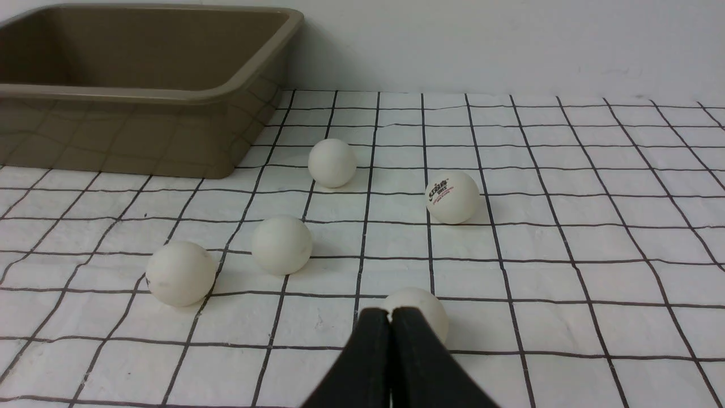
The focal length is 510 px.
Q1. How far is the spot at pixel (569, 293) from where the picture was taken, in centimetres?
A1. approx. 30.1 centimetres

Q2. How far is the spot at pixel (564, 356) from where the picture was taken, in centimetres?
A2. approx. 26.4 centimetres

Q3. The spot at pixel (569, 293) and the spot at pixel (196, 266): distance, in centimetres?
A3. approx. 21.8 centimetres

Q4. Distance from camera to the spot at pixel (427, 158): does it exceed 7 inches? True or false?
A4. true

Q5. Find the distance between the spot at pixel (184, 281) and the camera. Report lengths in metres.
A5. approx. 0.291 metres

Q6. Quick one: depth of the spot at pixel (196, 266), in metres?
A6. approx. 0.296 metres

